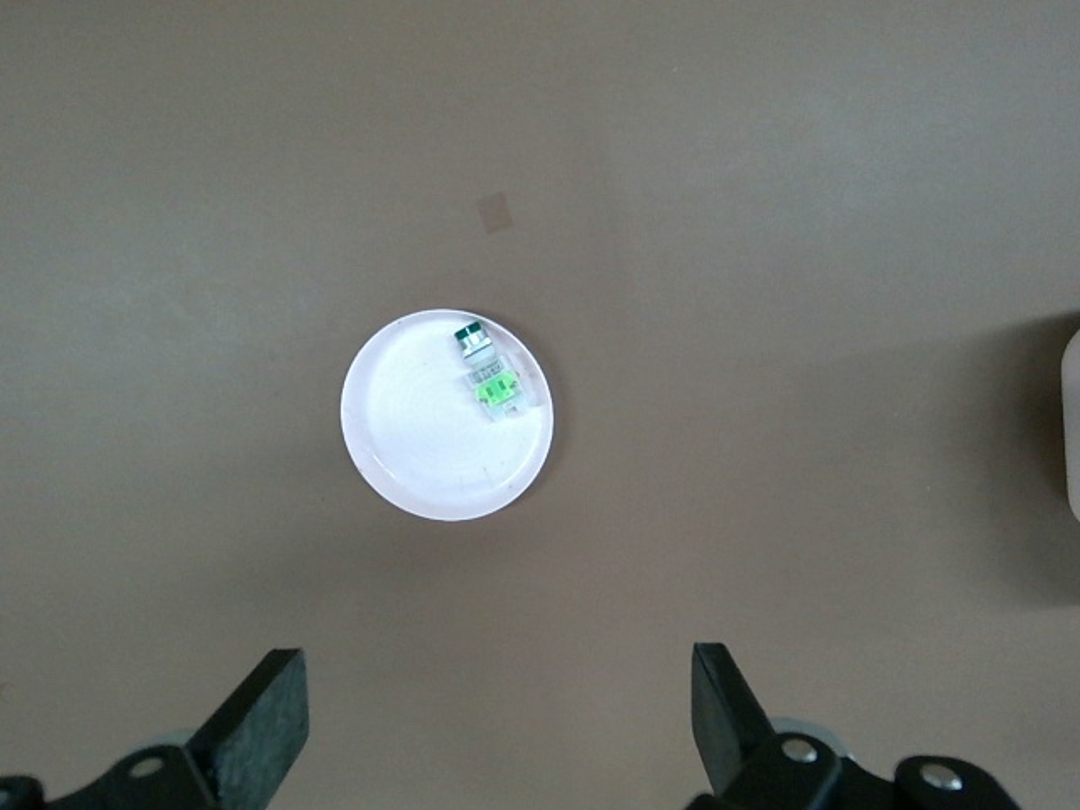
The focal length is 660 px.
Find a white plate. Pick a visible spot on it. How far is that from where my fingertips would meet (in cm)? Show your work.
Where the fingertips would meet: at (504, 659), depth ≈ 16.4 cm
White plate: at (426, 446), depth ≈ 58.1 cm
Ahead = object depth - fingertip depth = 58.1 - 16.4 = 41.7 cm
Right of the fingertips ≈ -9.5 cm
Down from the fingertips ≈ -3.2 cm
Straight-line distance = √(ahead² + right² + down²) = √(41.7² + (-9.5)² + (-3.2)²) = 42.9 cm
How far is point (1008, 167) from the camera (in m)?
0.512
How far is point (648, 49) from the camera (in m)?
0.514
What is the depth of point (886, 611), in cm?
58.1
